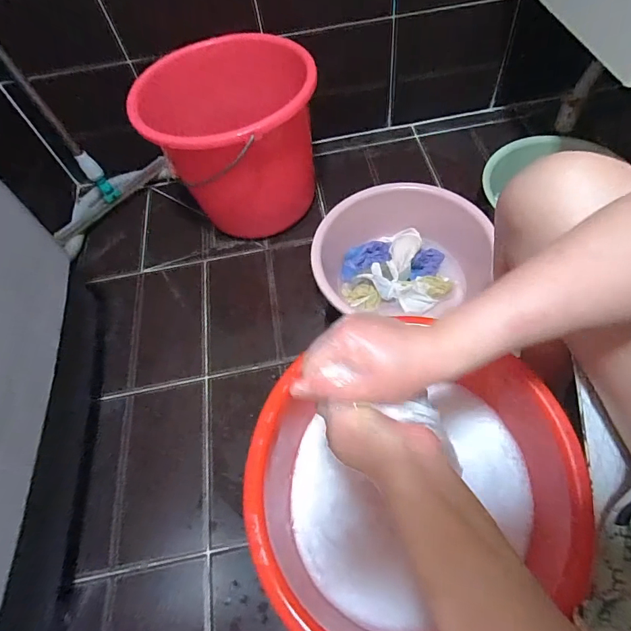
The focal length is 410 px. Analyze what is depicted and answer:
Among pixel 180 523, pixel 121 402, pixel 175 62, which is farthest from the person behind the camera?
pixel 175 62

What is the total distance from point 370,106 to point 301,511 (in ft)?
3.326

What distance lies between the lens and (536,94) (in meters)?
1.083

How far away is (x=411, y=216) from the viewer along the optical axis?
88.3cm

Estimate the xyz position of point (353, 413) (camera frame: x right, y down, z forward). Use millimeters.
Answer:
(29, 73, 311)

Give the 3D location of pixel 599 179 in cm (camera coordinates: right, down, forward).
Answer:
(26.2, -12.5, 36.0)

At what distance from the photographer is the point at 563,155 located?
377 millimetres

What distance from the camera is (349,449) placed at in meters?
0.305

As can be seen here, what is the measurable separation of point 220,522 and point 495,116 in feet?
3.974

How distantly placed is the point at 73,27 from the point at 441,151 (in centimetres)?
88.8

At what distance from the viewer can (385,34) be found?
0.924m

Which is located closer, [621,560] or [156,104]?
[621,560]

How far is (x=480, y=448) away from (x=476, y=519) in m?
0.289

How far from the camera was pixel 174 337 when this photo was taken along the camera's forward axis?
1025 millimetres

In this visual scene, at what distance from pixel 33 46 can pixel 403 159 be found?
34.63 inches

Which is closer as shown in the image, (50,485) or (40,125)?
(50,485)

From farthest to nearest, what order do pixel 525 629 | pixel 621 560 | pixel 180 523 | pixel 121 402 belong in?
pixel 121 402 → pixel 180 523 → pixel 621 560 → pixel 525 629

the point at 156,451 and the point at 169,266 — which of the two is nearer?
the point at 156,451

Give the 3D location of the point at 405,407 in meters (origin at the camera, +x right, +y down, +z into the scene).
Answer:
(0.074, 0.075, 0.332)

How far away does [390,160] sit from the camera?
3.715 ft

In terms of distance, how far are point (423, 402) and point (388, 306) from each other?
517 mm

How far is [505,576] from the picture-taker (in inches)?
9.39

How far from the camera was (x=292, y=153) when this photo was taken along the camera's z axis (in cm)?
86.0
